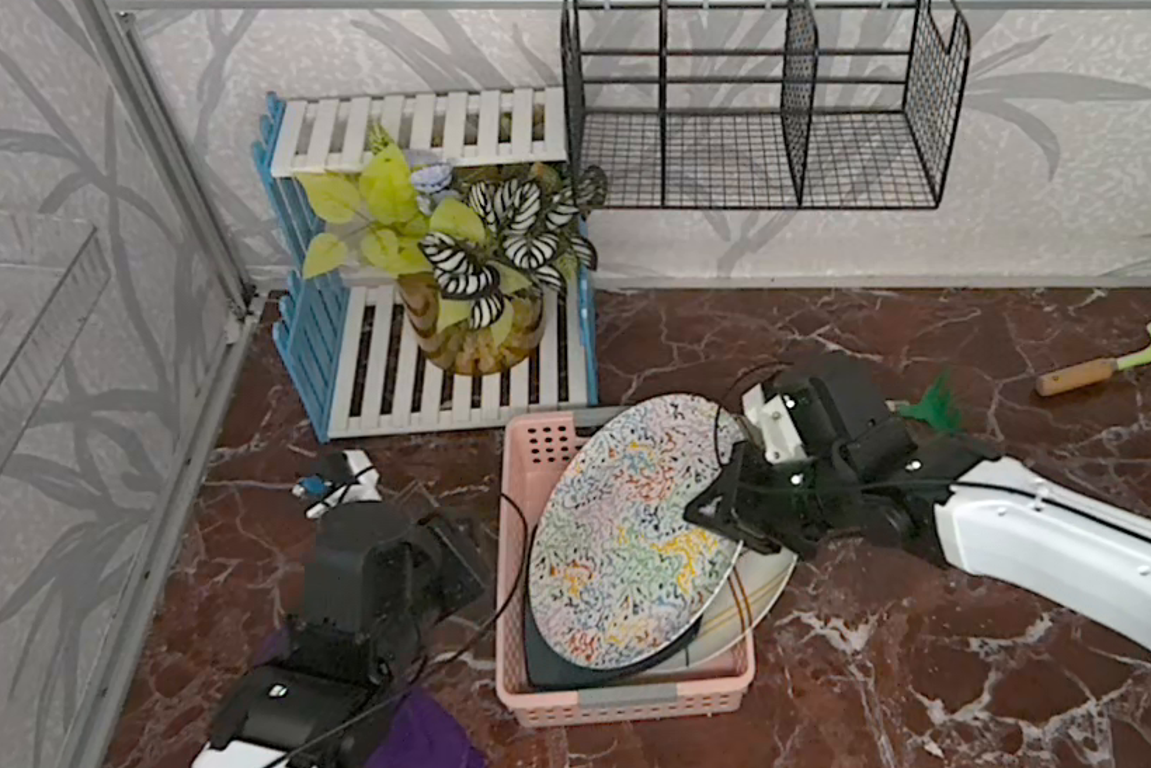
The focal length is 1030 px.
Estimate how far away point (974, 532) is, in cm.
63.0
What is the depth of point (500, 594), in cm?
88.8
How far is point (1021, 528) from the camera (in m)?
0.596
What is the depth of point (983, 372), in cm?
115.2
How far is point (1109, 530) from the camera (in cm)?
56.3
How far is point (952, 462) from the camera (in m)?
0.663
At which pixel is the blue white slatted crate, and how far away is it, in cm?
(348, 364), 113.8 cm
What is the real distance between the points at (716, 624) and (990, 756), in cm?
25.9
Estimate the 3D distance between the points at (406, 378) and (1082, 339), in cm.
76.5
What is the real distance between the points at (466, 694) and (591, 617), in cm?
13.8
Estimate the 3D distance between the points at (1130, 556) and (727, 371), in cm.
65.3
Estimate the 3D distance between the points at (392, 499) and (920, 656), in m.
0.535
